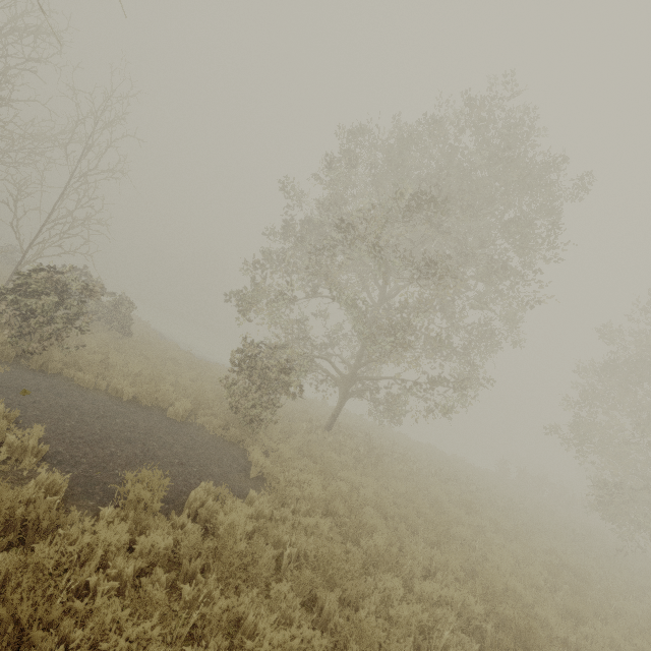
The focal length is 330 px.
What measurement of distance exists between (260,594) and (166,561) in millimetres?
1336

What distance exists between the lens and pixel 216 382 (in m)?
15.2

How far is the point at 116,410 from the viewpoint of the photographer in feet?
28.3

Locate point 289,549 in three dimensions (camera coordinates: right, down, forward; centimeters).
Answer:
(-56, 345, 501)

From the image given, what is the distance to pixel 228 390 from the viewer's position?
1031 centimetres

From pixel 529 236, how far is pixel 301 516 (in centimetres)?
1251

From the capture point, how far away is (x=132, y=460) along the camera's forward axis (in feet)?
21.6

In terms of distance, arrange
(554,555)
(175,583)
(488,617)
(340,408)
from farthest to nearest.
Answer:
(340,408)
(554,555)
(488,617)
(175,583)

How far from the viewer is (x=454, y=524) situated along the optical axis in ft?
30.9

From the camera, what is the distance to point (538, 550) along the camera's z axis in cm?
1062

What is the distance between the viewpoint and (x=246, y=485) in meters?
7.56

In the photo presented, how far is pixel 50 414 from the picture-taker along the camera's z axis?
6996mm

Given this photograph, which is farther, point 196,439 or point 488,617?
point 196,439

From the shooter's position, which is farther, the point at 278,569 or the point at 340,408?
the point at 340,408

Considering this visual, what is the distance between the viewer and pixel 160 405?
10.3 meters

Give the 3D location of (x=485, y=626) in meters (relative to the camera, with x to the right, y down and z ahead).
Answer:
(2.77, 5.20, 5.63)

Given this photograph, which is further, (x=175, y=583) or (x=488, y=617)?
(x=488, y=617)

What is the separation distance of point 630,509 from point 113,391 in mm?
20509

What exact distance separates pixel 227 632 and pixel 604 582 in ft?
40.2

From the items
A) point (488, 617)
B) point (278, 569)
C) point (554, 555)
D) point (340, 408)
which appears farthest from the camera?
point (340, 408)

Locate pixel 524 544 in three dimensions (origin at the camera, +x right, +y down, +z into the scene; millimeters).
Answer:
(6186, 6819, 10125)
